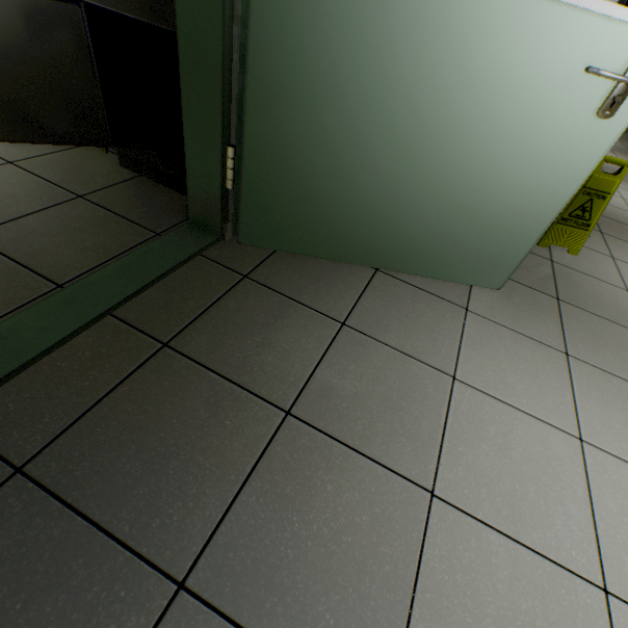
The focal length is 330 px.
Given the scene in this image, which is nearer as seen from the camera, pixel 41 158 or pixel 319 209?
pixel 319 209

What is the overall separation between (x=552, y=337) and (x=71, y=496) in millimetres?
2031

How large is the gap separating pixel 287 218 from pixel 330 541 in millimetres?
1261

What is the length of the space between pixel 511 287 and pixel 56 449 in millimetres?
2188

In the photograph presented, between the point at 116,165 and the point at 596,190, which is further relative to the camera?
the point at 596,190

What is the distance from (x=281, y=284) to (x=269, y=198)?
39cm

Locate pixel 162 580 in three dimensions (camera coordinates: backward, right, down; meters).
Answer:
(-0.73, -0.34, 0.60)

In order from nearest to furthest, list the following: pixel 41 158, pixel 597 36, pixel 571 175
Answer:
pixel 597 36 → pixel 571 175 → pixel 41 158

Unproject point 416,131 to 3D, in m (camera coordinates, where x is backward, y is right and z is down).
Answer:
(-1.30, 0.40, -0.70)

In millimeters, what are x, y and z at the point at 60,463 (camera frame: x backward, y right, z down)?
(-853, -656, 387)

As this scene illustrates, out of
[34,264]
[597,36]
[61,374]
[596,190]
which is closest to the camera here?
[61,374]

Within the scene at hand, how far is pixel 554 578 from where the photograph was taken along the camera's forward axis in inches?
35.2

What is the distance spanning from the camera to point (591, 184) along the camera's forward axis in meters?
2.21

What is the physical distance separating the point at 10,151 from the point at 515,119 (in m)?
2.56

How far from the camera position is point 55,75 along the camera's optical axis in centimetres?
165

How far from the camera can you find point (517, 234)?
63.1 inches

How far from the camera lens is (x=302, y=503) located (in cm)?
90

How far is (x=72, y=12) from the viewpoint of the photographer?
1539mm

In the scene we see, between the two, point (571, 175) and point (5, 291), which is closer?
point (5, 291)

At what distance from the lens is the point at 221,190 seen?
152 cm

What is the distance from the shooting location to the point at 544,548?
945mm

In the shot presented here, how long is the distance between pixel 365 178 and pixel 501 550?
54.0 inches

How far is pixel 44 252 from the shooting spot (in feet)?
4.54
